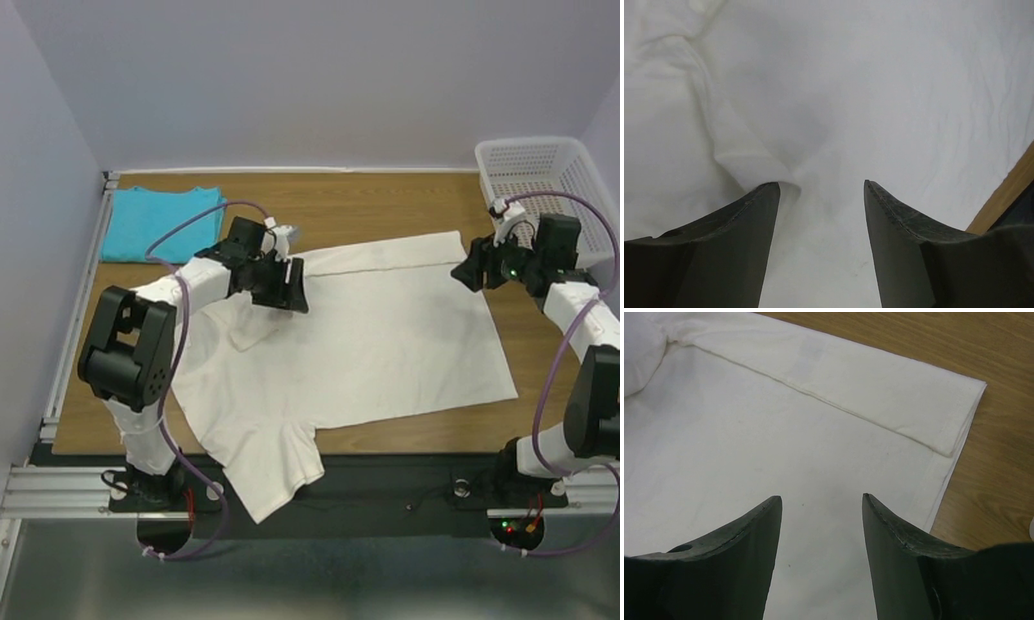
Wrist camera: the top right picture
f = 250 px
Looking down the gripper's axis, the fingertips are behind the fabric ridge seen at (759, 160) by 2 centimetres.
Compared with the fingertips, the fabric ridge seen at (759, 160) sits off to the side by 4 centimetres left.
